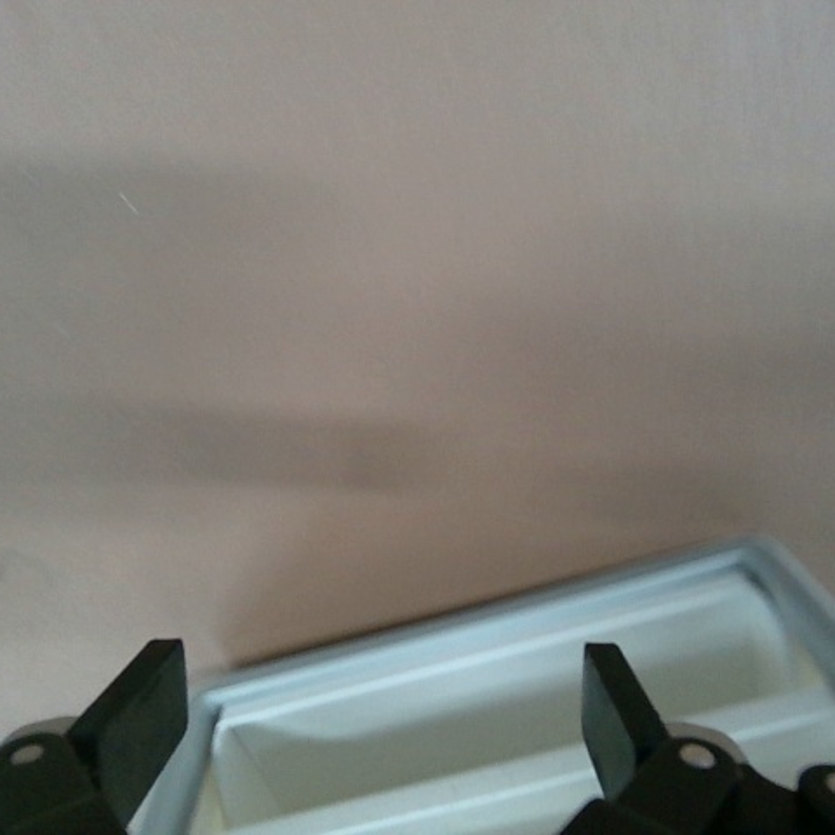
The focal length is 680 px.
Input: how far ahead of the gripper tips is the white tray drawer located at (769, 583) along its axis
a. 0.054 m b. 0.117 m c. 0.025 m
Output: b. 0.117 m
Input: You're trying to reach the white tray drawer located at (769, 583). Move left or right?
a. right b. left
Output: a. right
